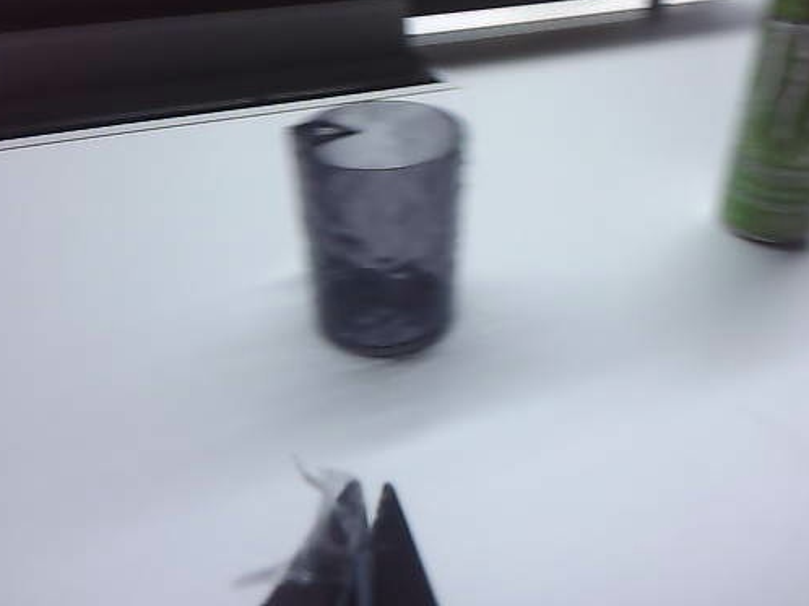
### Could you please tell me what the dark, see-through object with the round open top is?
A cup

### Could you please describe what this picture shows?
A slightly blurry view of a dark translucent cup on a white surface, with a green cylindrical object at the right and the pointed tips of a gripper at the bottom.

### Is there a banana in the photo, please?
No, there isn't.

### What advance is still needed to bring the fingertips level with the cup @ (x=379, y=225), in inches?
Approximately 8.0 inches.

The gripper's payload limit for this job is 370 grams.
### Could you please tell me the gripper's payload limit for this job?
The payload limit for this job is 370 grams.

